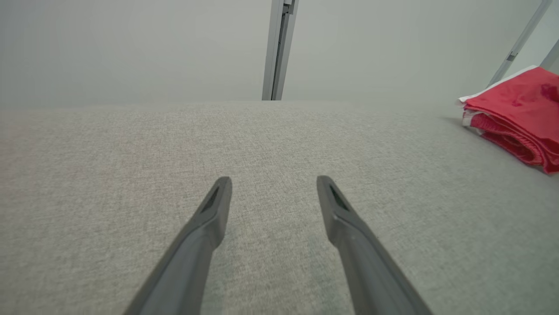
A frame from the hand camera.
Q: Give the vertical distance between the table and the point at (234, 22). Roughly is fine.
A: 0.06 m
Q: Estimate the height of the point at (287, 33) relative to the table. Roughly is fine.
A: 0.05 m
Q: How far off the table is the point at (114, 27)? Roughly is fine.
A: 0.04 m
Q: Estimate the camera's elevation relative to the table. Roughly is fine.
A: 0.11 m
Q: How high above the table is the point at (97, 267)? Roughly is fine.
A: 0.00 m
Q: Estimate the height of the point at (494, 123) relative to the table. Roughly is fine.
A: 0.02 m
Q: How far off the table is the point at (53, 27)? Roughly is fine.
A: 0.03 m
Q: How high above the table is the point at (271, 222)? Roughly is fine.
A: 0.00 m
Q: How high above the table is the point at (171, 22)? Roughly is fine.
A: 0.05 m
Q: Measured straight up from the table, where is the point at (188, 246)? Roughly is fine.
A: 0.04 m
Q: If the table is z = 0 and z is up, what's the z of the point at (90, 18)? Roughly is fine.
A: 0.05 m
